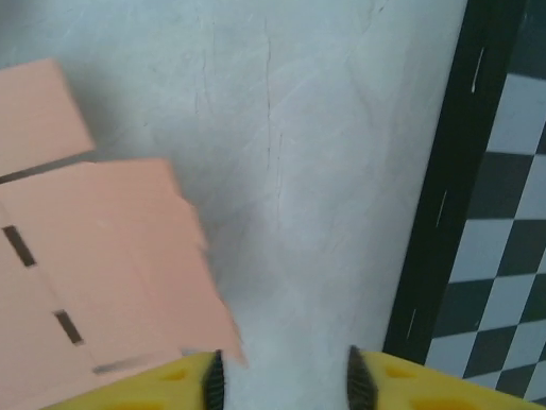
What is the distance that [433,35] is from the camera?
9.21 inches

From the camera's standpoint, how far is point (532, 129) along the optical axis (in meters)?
0.230

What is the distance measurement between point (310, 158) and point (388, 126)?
0.170ft

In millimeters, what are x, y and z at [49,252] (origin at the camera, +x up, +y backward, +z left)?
(-21, -185, 99)

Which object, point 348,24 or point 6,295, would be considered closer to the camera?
point 6,295

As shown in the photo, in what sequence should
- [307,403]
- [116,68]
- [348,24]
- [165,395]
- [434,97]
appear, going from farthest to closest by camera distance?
[307,403] → [434,97] → [348,24] → [116,68] → [165,395]

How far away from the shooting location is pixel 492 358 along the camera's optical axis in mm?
288

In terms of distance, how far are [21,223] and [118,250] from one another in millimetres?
41

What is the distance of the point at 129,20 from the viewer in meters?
0.176

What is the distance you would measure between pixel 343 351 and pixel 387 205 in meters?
0.107

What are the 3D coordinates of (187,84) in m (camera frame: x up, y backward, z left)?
(0.055, -0.193, 0.039)

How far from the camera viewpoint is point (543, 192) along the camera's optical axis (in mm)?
251

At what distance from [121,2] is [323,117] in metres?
0.109

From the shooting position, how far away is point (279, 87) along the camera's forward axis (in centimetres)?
21.0

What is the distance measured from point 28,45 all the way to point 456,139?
0.216m

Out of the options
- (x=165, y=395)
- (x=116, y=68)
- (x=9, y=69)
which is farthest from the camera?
(x=116, y=68)

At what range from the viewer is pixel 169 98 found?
0.629ft

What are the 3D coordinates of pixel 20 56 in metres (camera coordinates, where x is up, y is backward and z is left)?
(0.058, -0.166, 0.099)

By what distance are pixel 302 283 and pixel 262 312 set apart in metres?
0.030

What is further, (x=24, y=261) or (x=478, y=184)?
(x=478, y=184)

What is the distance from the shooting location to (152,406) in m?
0.067

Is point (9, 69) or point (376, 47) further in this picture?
point (376, 47)

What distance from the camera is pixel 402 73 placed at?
0.234 meters
